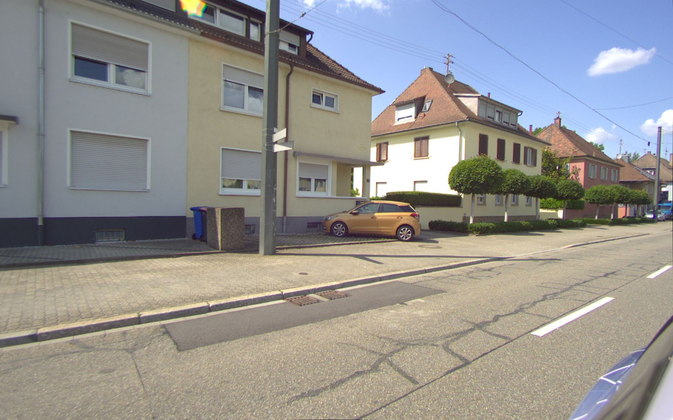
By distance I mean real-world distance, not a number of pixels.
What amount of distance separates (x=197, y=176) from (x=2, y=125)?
495cm

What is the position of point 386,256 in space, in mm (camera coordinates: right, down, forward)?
(1502, 1342, 9632)

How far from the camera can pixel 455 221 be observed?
59.1ft

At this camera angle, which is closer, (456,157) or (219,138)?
(219,138)

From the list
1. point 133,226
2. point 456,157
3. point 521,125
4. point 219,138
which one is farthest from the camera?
point 521,125

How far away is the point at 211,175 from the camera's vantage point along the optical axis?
39.9 feet

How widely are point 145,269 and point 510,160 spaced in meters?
25.9

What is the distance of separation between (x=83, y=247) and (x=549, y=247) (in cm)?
1549

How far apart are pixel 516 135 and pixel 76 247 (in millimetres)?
27592

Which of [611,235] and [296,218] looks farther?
[611,235]

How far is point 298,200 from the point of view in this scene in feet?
47.4

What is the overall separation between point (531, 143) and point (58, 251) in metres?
30.7

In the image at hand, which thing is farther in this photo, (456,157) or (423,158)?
(423,158)

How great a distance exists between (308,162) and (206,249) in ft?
21.9

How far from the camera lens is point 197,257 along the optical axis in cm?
848

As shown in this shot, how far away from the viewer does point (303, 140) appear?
47.6ft

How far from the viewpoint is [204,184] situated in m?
12.0

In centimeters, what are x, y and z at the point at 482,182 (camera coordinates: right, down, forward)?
(764, -115, 1772)

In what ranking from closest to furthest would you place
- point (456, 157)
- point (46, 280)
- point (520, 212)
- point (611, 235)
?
point (46, 280) → point (611, 235) → point (456, 157) → point (520, 212)

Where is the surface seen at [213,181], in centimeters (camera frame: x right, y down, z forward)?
(-415, -84, 1222)

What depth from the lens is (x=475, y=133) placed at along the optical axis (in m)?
22.8

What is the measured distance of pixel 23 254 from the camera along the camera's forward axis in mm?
7717

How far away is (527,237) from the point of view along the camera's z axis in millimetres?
16260
